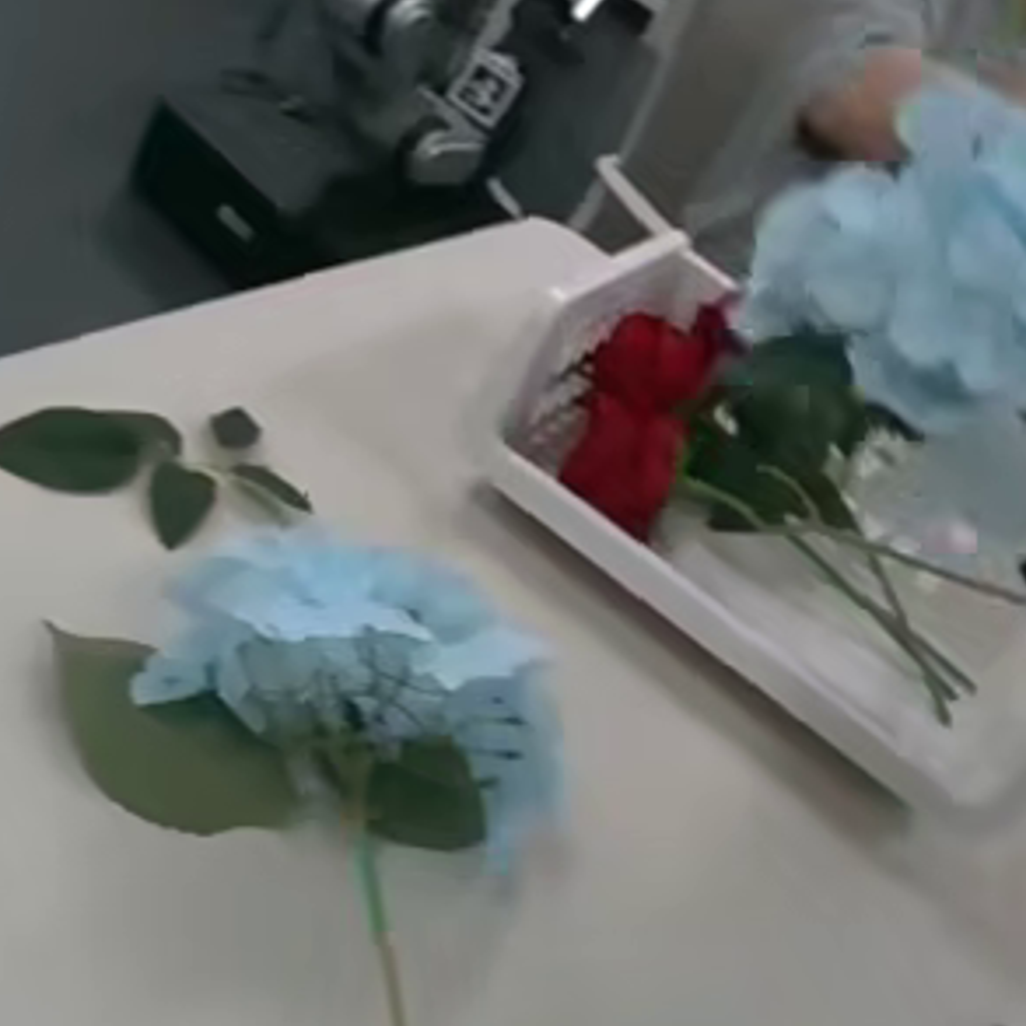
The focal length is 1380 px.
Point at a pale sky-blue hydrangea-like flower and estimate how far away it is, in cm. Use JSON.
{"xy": [288, 632], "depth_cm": 47.3}
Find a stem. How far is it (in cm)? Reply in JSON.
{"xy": [365, 842], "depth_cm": 53.5}
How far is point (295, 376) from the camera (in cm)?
78.4
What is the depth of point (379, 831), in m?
0.542
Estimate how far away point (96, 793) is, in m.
0.492
